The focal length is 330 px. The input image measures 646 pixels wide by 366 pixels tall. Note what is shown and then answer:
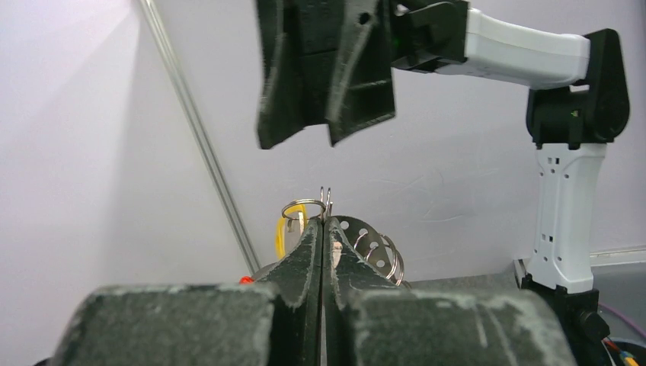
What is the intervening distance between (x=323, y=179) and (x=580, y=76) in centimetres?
59.4

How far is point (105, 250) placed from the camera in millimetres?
672

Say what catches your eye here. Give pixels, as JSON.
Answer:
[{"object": "keyring", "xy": [299, 202]}]

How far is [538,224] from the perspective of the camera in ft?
1.49

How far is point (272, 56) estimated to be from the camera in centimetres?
20.8

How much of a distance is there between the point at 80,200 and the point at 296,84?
2.112 feet

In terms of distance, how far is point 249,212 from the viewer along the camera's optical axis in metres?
1.00

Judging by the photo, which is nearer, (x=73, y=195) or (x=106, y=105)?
(x=73, y=195)

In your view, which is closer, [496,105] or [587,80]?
[587,80]

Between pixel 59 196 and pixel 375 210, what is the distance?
677 millimetres

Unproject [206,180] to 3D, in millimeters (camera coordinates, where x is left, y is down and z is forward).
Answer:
(354, -11, 959)

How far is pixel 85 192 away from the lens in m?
0.66

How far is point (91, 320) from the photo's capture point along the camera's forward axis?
0.102ft

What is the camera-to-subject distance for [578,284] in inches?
16.61

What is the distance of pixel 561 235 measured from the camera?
0.42 meters

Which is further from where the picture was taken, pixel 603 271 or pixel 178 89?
pixel 178 89

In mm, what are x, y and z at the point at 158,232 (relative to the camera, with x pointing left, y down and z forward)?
(407, 116, 787)

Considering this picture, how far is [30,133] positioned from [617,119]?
91.6 cm
